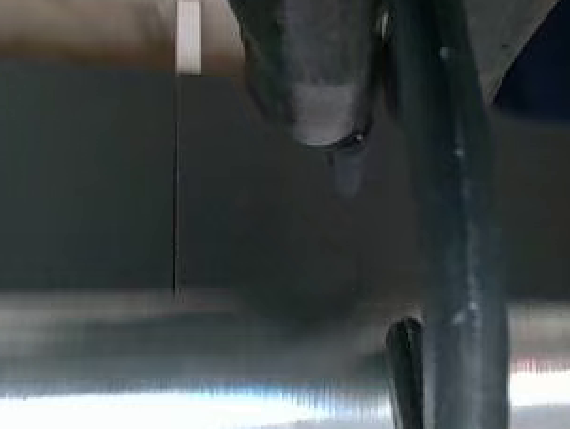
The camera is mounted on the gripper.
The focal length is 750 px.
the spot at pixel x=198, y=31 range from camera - 46.1 inches
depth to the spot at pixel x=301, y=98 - 3.2 inches
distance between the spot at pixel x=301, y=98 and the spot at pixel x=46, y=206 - 33.2 inches
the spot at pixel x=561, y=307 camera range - 3.9 inches
